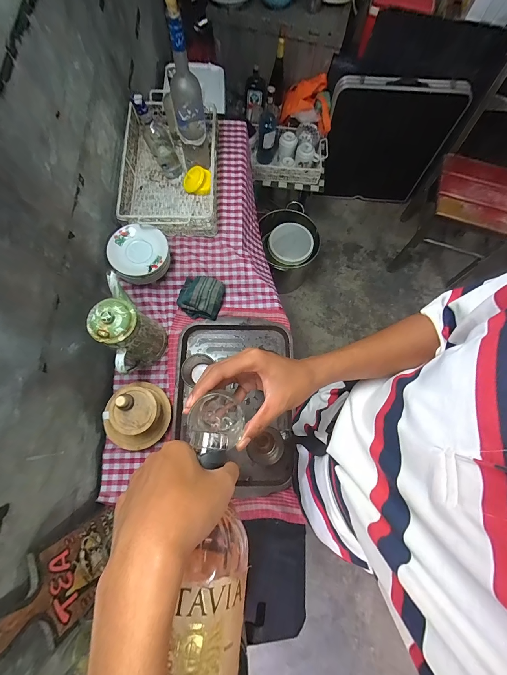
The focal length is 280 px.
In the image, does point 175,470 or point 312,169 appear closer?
point 175,470

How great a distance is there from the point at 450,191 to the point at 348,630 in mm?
2001

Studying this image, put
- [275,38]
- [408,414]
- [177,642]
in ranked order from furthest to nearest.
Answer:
1. [275,38]
2. [408,414]
3. [177,642]

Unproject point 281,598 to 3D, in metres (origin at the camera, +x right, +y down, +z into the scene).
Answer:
(0.062, 0.566, 0.597)

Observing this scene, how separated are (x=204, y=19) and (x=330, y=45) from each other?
542mm

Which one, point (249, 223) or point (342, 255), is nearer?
point (249, 223)

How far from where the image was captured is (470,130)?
1.349 meters

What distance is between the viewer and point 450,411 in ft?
0.728

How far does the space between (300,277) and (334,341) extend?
16.71 inches

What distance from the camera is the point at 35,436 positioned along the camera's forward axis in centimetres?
48.3

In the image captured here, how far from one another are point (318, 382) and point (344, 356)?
0.048 m

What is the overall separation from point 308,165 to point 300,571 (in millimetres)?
1452

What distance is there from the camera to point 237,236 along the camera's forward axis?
0.805 metres

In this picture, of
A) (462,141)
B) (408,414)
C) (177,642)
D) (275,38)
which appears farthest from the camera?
(462,141)

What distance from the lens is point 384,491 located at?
10.31 inches

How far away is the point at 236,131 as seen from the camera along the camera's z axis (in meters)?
0.893

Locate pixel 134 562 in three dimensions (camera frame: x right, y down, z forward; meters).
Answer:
(-0.062, 0.118, 0.144)

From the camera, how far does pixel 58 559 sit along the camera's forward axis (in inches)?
18.91

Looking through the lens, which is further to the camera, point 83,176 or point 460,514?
point 83,176

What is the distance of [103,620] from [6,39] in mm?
716

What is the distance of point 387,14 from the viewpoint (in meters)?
1.057

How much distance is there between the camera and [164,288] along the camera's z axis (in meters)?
0.779

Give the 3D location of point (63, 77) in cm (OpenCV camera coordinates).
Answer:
(-37.5, -51.2, 54.3)
